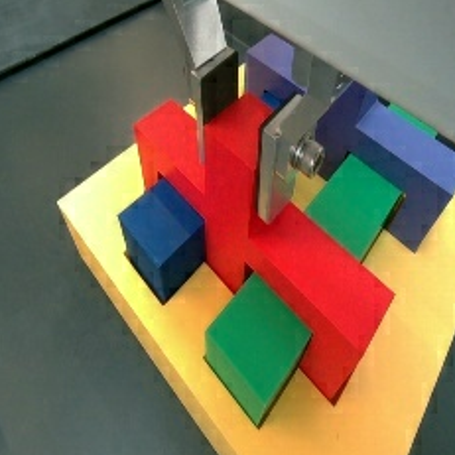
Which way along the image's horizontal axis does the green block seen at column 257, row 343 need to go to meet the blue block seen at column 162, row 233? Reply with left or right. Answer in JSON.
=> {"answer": "left"}
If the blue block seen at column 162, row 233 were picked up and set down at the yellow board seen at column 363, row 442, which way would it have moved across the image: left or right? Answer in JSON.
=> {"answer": "right"}
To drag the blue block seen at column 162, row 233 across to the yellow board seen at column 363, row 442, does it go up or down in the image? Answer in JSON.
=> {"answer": "down"}
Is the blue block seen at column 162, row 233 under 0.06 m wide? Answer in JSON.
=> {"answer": true}
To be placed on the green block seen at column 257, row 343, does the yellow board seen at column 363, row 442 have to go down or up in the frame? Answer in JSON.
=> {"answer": "up"}
